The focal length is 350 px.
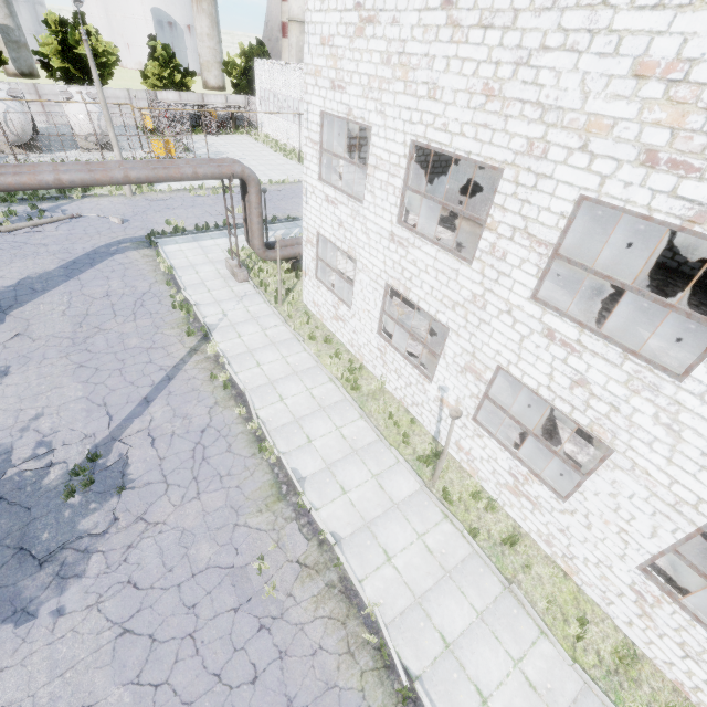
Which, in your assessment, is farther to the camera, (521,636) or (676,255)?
(676,255)

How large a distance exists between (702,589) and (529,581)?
408cm

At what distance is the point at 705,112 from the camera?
15.4ft

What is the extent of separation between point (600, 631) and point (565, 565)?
1.33 metres

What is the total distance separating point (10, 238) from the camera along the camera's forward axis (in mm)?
19125

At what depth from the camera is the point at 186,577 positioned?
26.1 feet

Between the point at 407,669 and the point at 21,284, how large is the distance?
2063cm

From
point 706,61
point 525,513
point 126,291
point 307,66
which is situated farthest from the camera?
point 126,291

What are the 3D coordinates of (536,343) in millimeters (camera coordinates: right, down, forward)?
(3968, -228, 7672)

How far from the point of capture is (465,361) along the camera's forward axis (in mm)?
9547

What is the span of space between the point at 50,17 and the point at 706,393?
6340cm

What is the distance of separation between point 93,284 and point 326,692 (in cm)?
1802

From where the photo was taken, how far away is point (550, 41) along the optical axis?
230 inches

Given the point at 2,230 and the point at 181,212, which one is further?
the point at 181,212

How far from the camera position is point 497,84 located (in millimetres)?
6738

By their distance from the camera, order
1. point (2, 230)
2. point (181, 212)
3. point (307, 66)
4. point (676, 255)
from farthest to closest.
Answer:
point (181, 212)
point (2, 230)
point (676, 255)
point (307, 66)

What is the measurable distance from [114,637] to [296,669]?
3.70 metres

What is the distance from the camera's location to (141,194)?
85.6 ft

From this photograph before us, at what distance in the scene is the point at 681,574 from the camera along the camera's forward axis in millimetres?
8703

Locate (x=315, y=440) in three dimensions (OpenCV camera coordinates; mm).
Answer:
(-1199, 2729, 11125)

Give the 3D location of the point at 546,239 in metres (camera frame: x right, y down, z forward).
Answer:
(3.73, -2.21, 6.85)

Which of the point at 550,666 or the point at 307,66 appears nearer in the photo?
the point at 550,666

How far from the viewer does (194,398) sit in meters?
11.9
